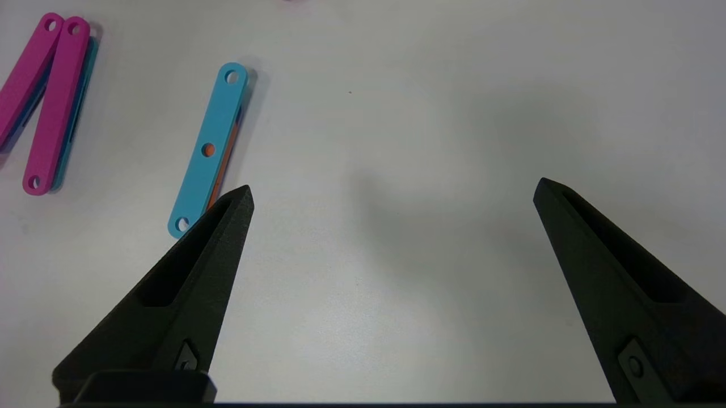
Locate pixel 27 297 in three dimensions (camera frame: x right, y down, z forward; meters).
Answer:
(-0.235, 0.061, 0.255)

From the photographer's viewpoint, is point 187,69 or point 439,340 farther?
point 187,69

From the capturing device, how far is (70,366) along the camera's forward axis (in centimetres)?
6.3

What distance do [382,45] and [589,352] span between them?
0.724 ft

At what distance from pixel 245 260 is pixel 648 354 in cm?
21.1

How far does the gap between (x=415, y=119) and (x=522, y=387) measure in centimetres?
16.8

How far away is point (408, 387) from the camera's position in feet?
0.698

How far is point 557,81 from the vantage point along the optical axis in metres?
0.222

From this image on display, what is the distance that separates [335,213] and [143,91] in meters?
0.165

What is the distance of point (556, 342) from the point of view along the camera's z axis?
0.205 m

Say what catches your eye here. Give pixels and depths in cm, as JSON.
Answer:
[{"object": "blue bar", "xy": [208, 148], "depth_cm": 23.9}]

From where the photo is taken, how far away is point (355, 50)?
0.241 metres

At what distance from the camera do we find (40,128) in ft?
0.832

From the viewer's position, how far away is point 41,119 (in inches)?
10.01

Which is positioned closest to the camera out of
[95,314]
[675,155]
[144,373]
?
[144,373]

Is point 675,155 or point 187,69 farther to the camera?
point 187,69

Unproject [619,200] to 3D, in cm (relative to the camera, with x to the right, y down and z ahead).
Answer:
(14.5, -0.5, 21.0)

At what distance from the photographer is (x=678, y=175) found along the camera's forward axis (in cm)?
20.7
